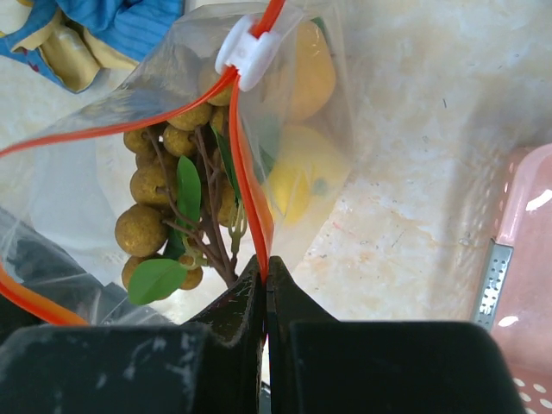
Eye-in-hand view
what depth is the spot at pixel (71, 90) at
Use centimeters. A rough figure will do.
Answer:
about 37 cm
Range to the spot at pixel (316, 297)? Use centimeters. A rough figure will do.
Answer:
about 36 cm
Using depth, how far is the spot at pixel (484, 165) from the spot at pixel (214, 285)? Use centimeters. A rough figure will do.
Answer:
about 30 cm
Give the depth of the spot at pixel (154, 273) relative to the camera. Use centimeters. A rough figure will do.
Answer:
about 18 cm
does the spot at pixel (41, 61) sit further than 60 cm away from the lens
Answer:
no
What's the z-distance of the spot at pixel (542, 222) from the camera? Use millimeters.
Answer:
about 268 mm
